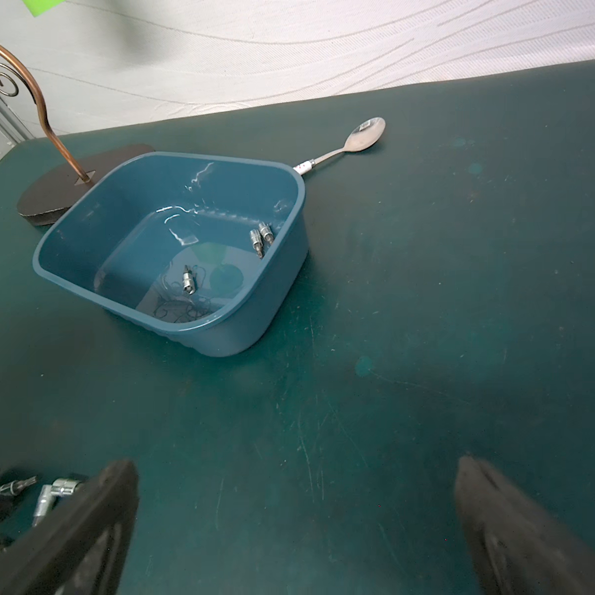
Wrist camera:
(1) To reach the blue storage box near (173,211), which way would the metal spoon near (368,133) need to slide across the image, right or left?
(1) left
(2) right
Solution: (1) left
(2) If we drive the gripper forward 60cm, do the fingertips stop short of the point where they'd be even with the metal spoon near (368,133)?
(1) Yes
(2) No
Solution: (2) No
